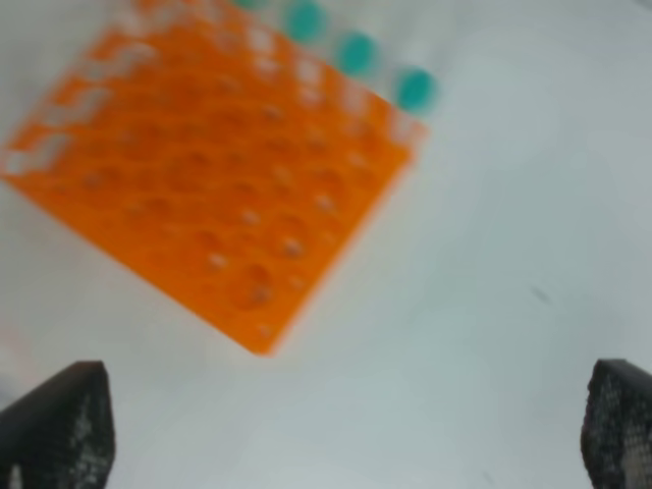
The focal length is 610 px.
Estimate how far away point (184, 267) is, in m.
0.360
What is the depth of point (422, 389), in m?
0.400
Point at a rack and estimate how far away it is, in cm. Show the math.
Position in the image: (204, 194)
Edges: (79, 61), (343, 244)
Apparent span = √((343 - 79)² + (244 - 61)²) = 321 px
Real span ≈ 19.1 cm
Depth = focal length × real span / apparent span = 610 × 19.1 / 321 = 36.3 cm
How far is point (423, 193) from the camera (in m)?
0.426
